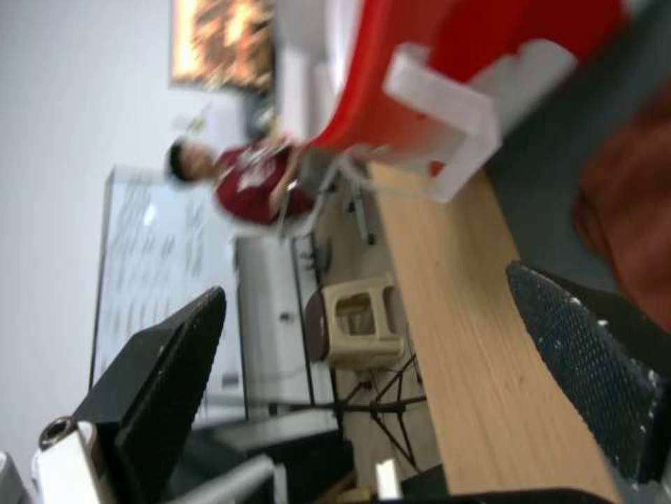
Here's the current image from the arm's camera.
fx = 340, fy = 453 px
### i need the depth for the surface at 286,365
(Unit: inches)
About 103.4 in

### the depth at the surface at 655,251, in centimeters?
About 30.5 cm

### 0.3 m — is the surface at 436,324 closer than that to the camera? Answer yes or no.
No

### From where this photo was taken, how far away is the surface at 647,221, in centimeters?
About 31.1 cm

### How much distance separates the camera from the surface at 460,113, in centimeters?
About 30.1 cm

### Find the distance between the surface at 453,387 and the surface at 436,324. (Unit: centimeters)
About 8.2 cm

